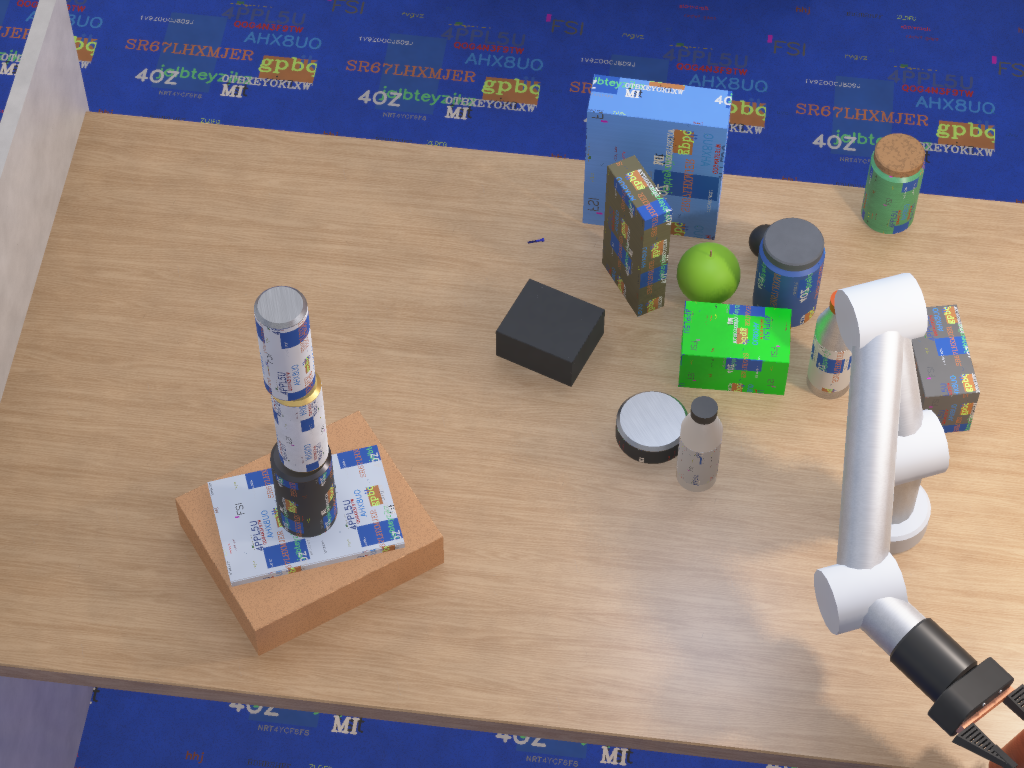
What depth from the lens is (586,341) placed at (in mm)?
2917

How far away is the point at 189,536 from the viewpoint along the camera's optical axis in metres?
2.803

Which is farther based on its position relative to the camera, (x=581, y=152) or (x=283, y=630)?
(x=581, y=152)

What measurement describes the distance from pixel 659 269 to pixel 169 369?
597mm

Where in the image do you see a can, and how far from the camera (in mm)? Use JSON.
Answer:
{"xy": [285, 342], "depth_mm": 2443}

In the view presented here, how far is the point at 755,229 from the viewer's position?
3.027 m

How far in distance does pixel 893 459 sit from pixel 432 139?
168.7cm

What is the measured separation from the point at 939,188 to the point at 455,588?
162.4 cm

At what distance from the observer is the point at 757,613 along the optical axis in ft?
9.066

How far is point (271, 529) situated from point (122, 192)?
583mm

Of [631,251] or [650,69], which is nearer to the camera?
[631,251]

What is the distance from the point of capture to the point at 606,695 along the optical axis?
2.705 metres

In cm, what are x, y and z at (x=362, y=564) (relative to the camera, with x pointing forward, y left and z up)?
(273.1, 16.5, -20.0)

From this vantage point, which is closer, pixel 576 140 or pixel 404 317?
pixel 404 317

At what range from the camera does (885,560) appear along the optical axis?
8.585 ft

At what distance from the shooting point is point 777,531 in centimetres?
282.4

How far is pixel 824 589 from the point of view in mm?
2621

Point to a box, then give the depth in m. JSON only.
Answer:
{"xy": [946, 370], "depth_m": 2.853}

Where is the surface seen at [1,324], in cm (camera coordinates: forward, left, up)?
(289.2, 59.8, 7.0)
